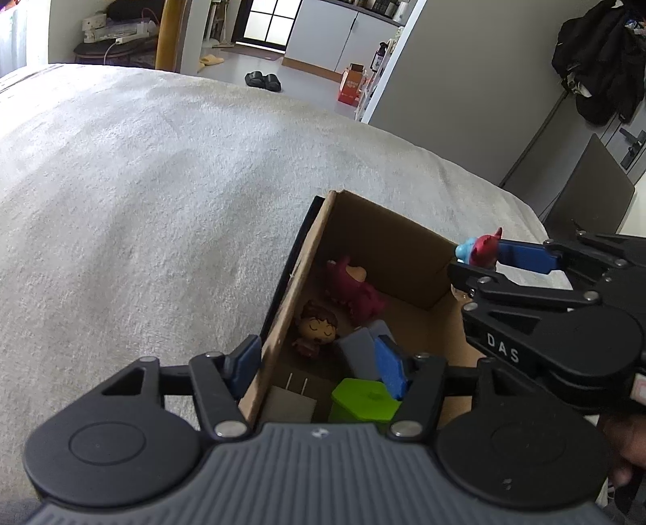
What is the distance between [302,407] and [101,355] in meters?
0.17

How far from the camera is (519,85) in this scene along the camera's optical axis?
1100mm

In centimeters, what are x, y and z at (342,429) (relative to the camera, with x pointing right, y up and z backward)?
(0.5, -3.6, -6.1)

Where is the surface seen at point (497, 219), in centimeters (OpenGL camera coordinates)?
(38.6, 10.7, -56.1)

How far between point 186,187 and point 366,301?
25.3 centimetres

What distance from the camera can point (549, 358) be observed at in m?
0.07

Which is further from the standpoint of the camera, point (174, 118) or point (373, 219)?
point (174, 118)

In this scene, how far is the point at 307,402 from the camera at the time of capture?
0.20 metres

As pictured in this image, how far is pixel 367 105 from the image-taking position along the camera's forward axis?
1568 millimetres

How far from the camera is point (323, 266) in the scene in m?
0.30

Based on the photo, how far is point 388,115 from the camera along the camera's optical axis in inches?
56.53

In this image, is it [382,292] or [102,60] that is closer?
[382,292]

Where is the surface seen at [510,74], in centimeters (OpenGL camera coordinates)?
(99.9, 100.8, -107.2)

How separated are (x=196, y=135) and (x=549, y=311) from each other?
492 mm

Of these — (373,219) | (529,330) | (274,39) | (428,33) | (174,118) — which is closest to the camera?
(529,330)

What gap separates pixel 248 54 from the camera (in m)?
2.25

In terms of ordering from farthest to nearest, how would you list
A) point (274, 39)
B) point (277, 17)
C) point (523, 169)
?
1. point (274, 39)
2. point (277, 17)
3. point (523, 169)

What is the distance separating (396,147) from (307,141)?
0.724 feet

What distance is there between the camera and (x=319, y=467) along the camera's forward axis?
0.05 m

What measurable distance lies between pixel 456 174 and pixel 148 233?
2.096 feet

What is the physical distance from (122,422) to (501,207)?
74.4 centimetres

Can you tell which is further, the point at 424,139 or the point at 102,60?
the point at 424,139

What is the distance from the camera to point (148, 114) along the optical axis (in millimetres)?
426
